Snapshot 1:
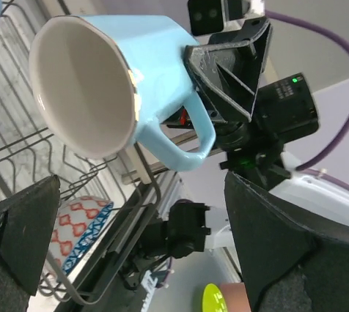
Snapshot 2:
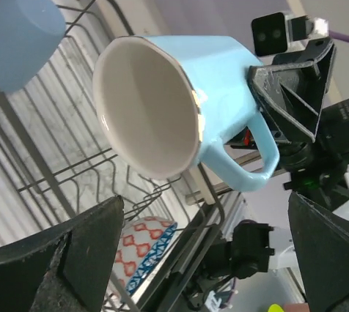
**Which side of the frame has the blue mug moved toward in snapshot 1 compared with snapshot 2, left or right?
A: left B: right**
A

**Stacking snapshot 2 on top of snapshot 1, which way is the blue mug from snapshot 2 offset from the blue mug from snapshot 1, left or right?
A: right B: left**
A

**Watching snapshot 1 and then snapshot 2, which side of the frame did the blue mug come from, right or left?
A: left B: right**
A

